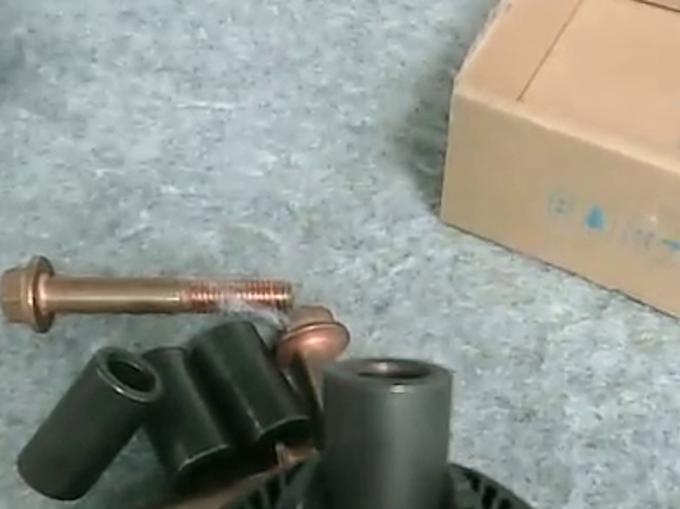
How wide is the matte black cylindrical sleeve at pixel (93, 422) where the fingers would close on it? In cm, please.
Around 1.7 cm.
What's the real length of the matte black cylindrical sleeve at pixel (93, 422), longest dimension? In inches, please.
Around 1.4 in.
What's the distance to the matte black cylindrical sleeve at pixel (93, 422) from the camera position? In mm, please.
Around 173 mm.
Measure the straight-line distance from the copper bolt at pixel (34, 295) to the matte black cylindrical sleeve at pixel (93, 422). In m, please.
Around 0.051 m.
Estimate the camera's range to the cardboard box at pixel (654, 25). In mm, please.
Around 306 mm.
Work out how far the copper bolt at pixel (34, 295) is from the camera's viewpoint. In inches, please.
Around 8.0 in.
